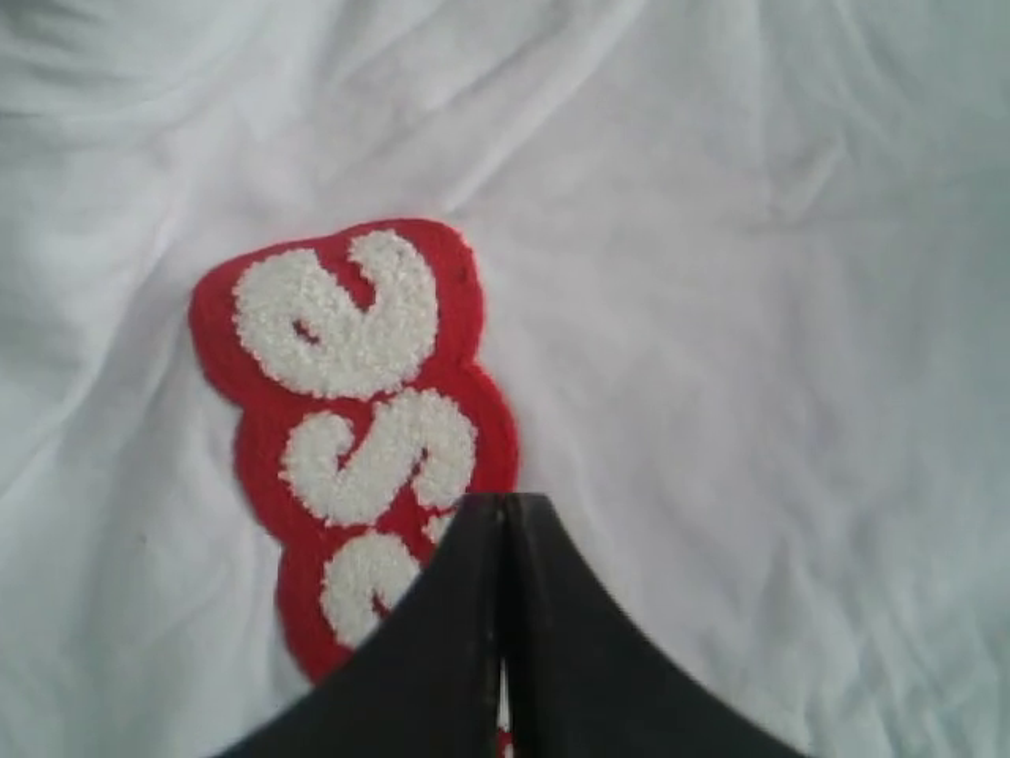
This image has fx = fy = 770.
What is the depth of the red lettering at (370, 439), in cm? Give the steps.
Real size ≈ 6.4 cm
Endpoints: (241, 479), (503, 399)
Size in pixels = √((503 − 241)² + (479 − 399)²) = 274 px
Distance from the camera = focal length × real size ÷ size in pixels = 770 × 6.4 ÷ 274 = 18.0 cm
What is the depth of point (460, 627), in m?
0.079
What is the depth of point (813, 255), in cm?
20.8
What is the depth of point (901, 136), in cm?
21.4
